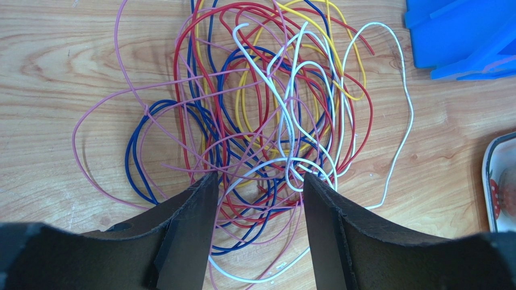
Q: Is the blue bin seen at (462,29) or the white strawberry tray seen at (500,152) nearer my end effector?
A: The blue bin.
